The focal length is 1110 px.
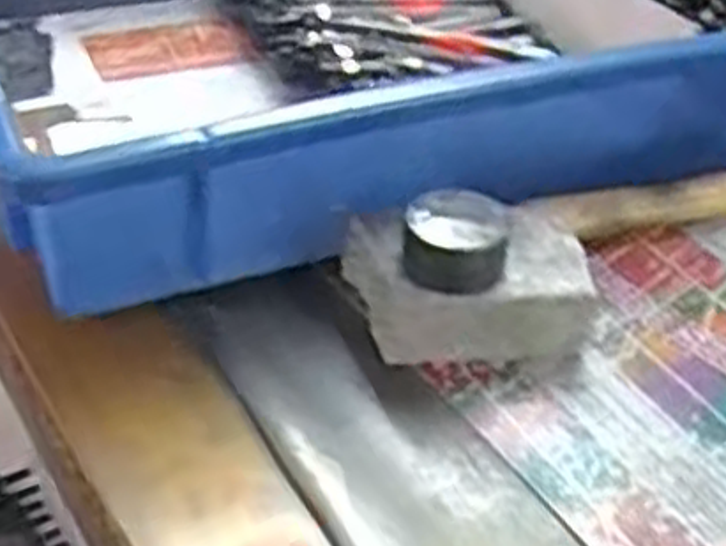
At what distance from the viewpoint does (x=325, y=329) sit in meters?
0.41

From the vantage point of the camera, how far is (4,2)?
638 mm

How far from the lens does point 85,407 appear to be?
0.40 metres

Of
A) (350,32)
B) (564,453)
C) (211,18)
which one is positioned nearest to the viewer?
(564,453)

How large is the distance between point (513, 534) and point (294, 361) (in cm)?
10.3

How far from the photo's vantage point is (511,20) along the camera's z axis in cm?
55.0

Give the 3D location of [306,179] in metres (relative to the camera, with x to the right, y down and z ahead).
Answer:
(-0.021, -0.034, 0.406)

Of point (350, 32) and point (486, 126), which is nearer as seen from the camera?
point (486, 126)

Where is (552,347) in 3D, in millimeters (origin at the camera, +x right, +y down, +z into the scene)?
(69, 27, 406)

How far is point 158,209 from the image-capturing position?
383mm

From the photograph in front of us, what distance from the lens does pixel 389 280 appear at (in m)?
0.39

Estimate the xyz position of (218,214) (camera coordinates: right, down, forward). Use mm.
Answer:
(-52, -21, 399)

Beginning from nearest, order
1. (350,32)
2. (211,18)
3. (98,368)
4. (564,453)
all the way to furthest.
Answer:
(564,453), (98,368), (350,32), (211,18)

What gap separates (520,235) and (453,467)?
94 millimetres

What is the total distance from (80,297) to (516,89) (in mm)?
179

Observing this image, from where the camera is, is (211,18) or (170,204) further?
(211,18)

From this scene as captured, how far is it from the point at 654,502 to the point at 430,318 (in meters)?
0.10

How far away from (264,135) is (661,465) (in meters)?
0.17

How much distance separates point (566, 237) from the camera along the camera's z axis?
0.42 meters

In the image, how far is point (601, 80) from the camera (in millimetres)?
436

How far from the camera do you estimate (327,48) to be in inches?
19.89

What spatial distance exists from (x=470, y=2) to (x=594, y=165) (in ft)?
0.42

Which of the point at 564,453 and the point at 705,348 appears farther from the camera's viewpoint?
the point at 705,348
